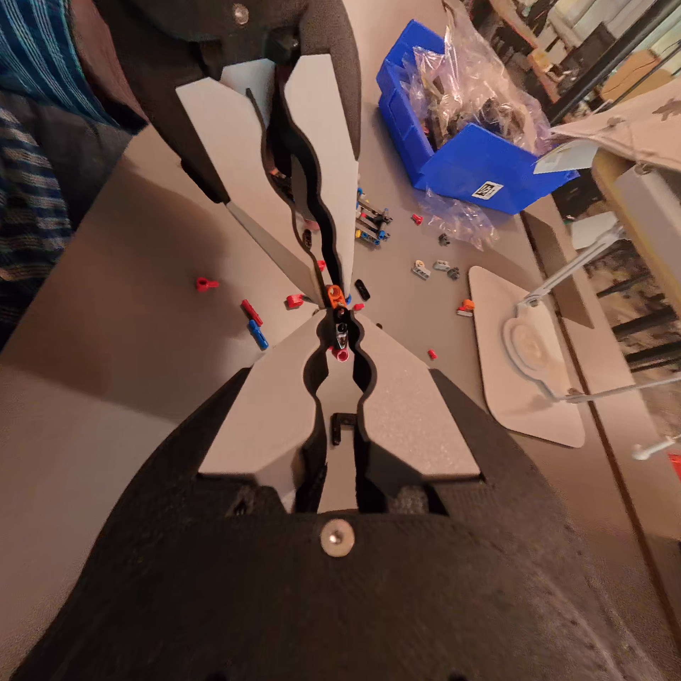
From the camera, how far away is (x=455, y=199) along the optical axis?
0.465 metres

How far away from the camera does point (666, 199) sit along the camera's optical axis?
0.757 feet

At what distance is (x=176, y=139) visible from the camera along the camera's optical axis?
108 millimetres

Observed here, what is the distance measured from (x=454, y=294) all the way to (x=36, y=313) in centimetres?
37.9

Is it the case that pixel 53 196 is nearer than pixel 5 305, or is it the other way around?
pixel 5 305

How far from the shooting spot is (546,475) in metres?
0.302

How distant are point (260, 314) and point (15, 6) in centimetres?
20.0

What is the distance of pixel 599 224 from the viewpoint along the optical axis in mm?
2174

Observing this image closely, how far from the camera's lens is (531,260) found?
1.649ft

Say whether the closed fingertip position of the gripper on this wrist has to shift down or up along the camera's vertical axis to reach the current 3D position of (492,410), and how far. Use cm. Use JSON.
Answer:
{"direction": "down", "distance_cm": 8.9}

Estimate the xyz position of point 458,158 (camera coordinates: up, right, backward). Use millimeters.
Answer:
(241, 156, -378)

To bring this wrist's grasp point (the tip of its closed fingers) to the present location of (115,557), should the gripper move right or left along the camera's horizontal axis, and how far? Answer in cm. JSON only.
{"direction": "left", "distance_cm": 4.0}

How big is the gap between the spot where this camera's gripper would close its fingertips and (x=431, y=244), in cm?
28.3

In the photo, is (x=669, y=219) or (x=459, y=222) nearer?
(x=669, y=219)

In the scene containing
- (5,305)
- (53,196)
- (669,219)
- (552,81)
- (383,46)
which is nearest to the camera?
(5,305)

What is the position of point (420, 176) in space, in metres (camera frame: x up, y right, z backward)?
(0.229, 0.112, -0.399)

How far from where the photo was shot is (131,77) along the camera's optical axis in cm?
10.0

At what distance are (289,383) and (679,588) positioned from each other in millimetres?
534

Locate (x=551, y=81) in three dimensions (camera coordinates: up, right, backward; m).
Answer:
(1.927, 1.566, -2.125)

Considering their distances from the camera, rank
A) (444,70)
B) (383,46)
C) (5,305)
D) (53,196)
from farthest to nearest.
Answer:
(383,46) → (444,70) → (53,196) → (5,305)

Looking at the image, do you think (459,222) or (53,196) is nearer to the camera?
(53,196)

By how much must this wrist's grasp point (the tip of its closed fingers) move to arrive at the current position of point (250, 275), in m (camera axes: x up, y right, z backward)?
(0.040, -0.077, -0.089)

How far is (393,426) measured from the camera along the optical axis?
0.245 ft

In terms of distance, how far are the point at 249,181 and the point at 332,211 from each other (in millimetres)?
37

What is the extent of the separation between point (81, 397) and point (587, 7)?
8.063m

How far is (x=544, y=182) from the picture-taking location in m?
0.467

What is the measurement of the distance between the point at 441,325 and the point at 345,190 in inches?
8.98
